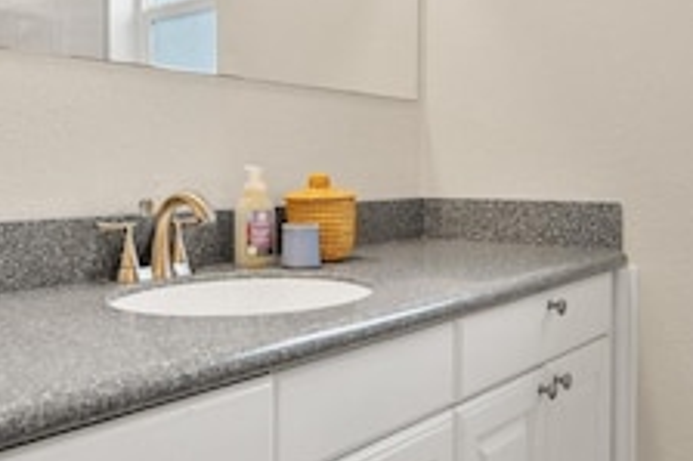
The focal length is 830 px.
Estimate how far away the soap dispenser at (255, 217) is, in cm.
155.6
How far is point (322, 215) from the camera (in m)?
1.63
